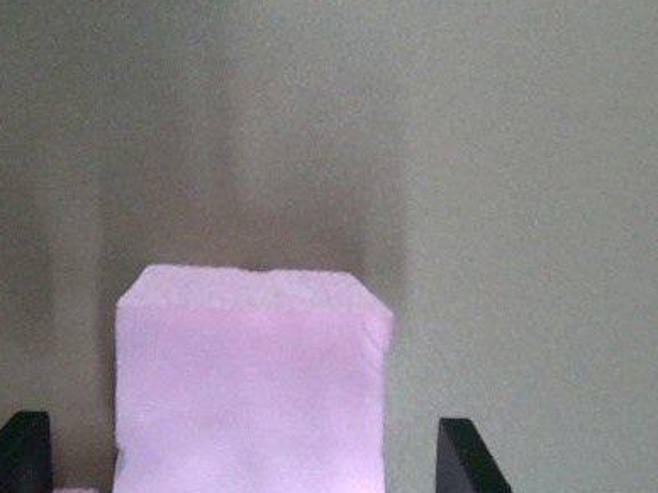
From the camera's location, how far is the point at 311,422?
5.46 inches

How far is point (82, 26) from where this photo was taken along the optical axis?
179mm

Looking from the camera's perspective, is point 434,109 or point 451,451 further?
point 434,109

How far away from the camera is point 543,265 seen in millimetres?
207

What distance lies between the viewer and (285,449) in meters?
0.138

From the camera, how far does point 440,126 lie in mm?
198

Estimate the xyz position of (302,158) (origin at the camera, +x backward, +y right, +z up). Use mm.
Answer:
(-192, -8, 26)

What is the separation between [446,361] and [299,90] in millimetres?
94

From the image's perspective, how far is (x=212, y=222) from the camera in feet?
0.624

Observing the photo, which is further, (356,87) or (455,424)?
(356,87)

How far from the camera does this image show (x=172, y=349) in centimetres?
13.0

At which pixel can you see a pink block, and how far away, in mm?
(248, 451), 137 mm

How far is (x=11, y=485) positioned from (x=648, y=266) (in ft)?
0.616

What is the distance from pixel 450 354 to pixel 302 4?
0.375 feet

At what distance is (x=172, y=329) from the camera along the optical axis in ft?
0.424

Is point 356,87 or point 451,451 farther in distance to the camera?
point 356,87

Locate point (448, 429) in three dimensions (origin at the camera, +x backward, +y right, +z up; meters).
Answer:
(-0.147, 0.026, -0.039)

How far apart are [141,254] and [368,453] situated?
88 millimetres
